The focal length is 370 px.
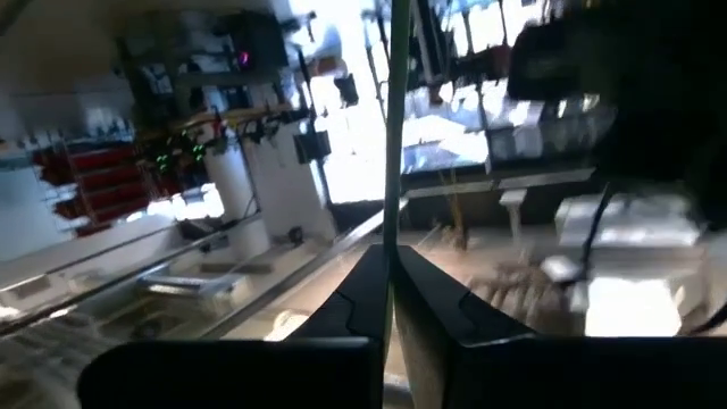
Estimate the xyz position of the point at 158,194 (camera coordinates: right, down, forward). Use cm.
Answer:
(-272.3, -9.5, 494.4)

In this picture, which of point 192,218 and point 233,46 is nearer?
point 233,46

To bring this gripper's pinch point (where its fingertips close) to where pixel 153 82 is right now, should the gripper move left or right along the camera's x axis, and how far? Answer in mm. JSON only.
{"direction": "left", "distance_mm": 1705}

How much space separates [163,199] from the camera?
4950 mm

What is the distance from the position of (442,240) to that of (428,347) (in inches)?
189.19

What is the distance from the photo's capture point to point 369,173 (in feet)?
15.921

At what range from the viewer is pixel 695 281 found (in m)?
2.583

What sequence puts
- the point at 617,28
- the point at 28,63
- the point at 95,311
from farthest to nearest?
the point at 95,311 → the point at 28,63 → the point at 617,28

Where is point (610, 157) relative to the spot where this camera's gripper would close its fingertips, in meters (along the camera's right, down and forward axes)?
(0.144, -0.046, 0.117)

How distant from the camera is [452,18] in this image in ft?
11.625

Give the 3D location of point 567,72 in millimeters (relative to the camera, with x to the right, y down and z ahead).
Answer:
(136, -86, 242)

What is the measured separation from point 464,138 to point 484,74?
935mm

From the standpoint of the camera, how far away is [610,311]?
224.7 centimetres

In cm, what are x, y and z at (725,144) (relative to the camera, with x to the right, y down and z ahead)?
(20.7, -3.2, 20.8)

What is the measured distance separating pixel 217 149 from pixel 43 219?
2.725m

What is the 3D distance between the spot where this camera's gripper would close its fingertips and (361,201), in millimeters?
4926

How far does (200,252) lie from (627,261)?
16.063 feet

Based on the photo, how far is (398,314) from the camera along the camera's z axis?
9.5 centimetres

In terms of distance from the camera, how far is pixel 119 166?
4763 mm

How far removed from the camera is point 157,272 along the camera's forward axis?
4.741 meters

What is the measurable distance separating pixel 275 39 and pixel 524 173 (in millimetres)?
3105

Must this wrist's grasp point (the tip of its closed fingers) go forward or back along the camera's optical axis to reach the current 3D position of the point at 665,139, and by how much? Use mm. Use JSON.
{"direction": "forward", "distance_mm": 99}

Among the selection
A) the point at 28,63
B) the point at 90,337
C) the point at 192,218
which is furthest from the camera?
the point at 192,218

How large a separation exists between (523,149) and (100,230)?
528.3cm

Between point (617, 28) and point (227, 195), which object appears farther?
point (227, 195)

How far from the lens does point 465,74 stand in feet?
12.102

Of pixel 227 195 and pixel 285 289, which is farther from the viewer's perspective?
pixel 227 195
